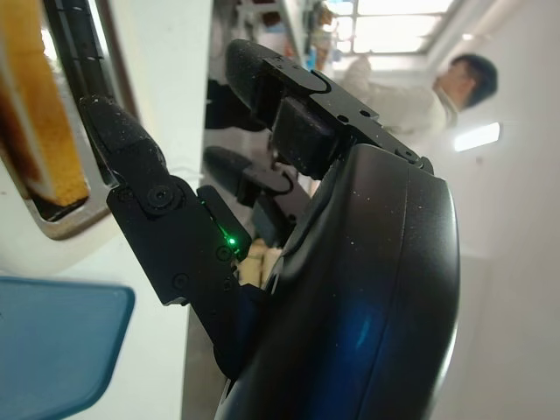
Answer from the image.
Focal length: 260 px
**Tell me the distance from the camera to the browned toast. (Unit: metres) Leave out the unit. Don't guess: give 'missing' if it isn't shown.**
0.132

